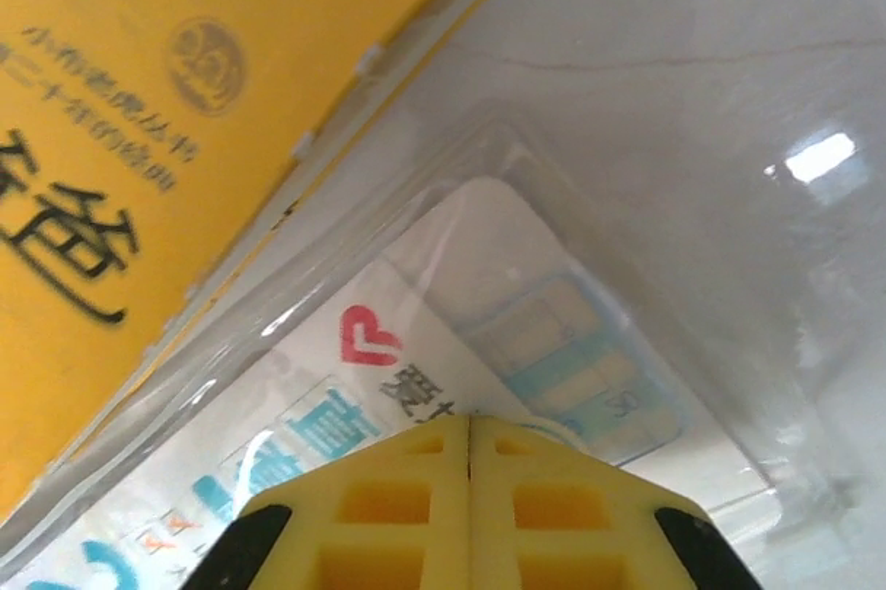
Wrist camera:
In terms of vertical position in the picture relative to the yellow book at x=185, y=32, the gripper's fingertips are further down.
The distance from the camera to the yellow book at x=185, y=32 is 2 inches.
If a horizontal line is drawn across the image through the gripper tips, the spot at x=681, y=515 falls below it.
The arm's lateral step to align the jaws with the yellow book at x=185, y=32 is 1 inch left.
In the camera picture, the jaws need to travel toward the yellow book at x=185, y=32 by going up.
